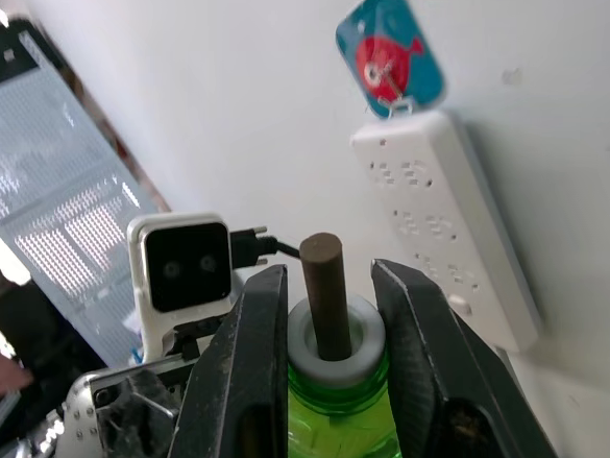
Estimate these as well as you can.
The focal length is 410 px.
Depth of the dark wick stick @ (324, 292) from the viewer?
78 millimeters from the camera.
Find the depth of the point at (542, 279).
It's about 262 millimeters away.
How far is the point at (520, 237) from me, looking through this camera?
I'd say 256 millimeters.
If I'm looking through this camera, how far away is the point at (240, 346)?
Looks like 68 millimeters.
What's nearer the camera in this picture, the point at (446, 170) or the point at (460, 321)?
It's the point at (460, 321).
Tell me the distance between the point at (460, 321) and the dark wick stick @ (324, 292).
Somewhere around 25 millimeters.
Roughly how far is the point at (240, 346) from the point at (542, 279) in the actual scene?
Approximately 254 millimeters.
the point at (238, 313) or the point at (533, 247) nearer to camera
Looks like the point at (238, 313).
